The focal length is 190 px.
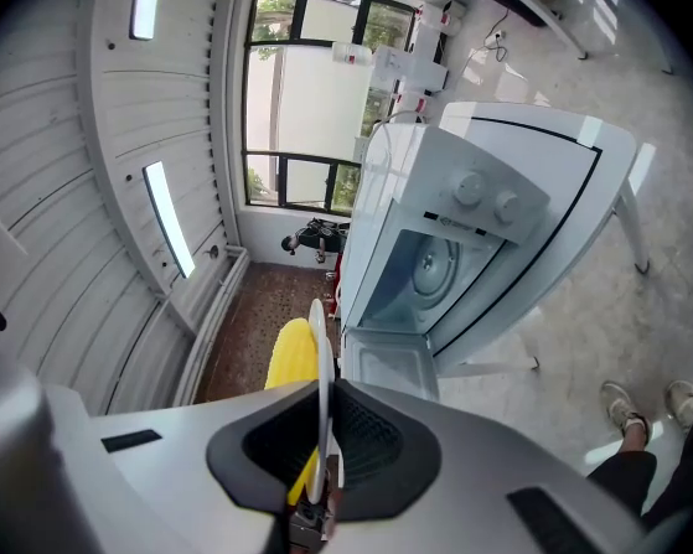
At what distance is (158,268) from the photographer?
138.5 cm

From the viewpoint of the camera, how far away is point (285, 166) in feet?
9.329

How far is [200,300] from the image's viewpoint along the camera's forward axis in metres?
2.492

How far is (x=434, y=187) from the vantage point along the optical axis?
8.31 inches

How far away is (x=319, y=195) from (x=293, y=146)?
3.109ft

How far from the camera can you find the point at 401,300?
0.564 meters

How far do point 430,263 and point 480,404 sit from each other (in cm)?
118.9

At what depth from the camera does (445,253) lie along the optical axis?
16.81 inches

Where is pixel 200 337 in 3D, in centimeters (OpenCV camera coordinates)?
(-190.1, 77.4, 195.2)

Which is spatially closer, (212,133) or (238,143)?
(212,133)

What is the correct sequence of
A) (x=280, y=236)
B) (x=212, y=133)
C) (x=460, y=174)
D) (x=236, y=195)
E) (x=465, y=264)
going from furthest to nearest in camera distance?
(x=280, y=236)
(x=236, y=195)
(x=212, y=133)
(x=465, y=264)
(x=460, y=174)

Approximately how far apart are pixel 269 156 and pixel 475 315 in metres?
3.501

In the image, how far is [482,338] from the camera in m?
0.337

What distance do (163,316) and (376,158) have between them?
2.714 meters

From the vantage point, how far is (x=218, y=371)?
209.2 centimetres

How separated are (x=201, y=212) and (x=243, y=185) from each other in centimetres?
100.6

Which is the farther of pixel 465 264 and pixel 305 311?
pixel 305 311

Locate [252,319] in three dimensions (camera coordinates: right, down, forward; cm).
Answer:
(-154.0, 68.1, 278.8)

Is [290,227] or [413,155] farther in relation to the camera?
[290,227]

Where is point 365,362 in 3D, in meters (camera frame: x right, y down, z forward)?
(0.046, 0.202, 0.415)

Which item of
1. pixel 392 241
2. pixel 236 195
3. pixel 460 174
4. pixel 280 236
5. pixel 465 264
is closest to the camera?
pixel 460 174

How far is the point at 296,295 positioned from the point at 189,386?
221.5 centimetres

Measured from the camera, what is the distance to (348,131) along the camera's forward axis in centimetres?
254.6
